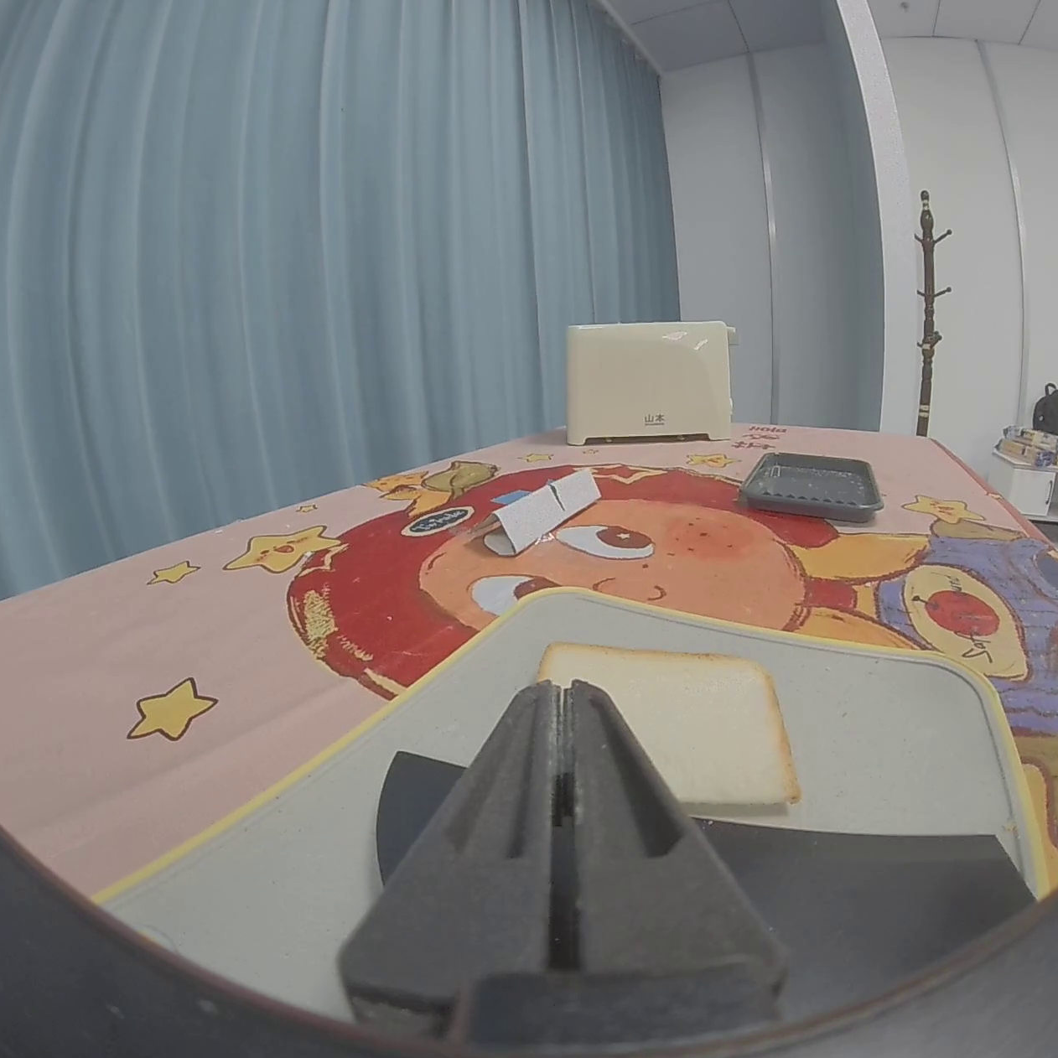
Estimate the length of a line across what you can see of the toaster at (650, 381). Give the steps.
Physical size ≈ 21.7 cm
Endpoints: (566, 385), (728, 379)
Size in the image = sqrt((728 - 566)^2 + (385 - 379)^2) = 162 px
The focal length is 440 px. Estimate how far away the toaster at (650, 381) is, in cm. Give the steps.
Distance = focal length * physical size / size in the image = 440 * 21.7 / 162 = 58.9 cm
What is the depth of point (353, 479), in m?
0.950
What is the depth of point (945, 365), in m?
1.802
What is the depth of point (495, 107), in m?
1.172
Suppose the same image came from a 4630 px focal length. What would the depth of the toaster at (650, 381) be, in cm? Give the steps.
Distance = focal length * physical size / size in the image = 4630 * 21.7 / 162 = 620.2 cm
